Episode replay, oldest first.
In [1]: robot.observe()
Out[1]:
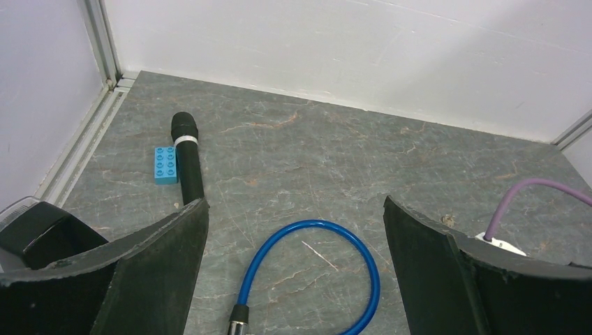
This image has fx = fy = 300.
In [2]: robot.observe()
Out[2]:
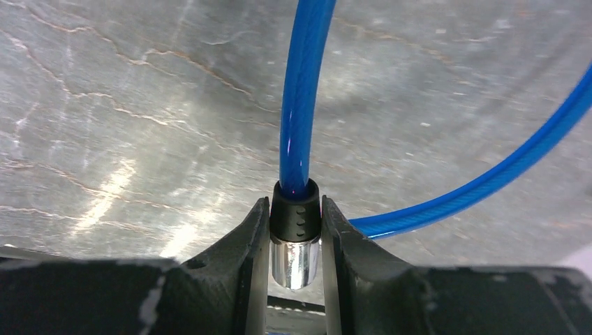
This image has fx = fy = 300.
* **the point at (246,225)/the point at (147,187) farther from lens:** point at (147,187)
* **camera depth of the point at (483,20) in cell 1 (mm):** 610
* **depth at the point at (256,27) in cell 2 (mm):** 131
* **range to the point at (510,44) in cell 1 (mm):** 651
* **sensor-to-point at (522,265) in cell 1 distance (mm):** 70
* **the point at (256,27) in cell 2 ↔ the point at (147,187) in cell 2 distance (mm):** 108
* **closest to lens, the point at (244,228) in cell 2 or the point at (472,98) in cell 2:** point at (244,228) in cell 2
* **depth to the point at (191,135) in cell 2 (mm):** 158
